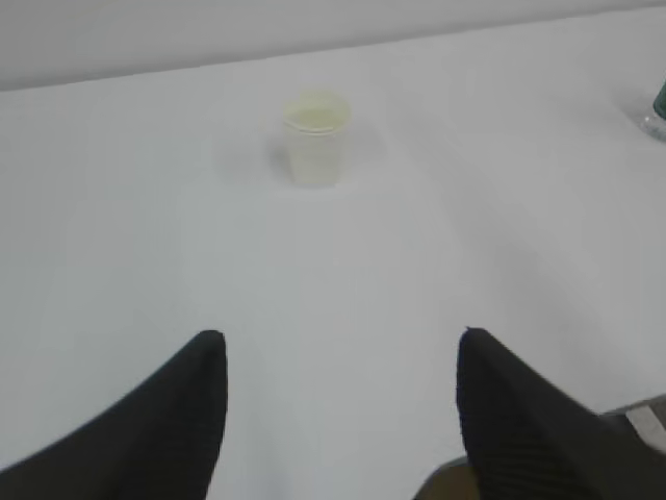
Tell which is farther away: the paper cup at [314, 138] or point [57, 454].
I'd go with the paper cup at [314, 138].

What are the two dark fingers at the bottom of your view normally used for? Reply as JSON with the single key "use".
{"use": "gripping and holding objects"}

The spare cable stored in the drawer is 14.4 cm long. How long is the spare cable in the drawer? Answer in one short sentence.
The spare cable is 14.4 cm long.

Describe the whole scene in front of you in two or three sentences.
A mostly empty white surface fills the view, with a pale, cup-like object standing towards the back. Two dark gripper fingers reach in from the bottom edge. Part of a dark teal object is visible at the right edge, and something brown shows at the bottom.

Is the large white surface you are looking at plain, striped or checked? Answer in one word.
Plain

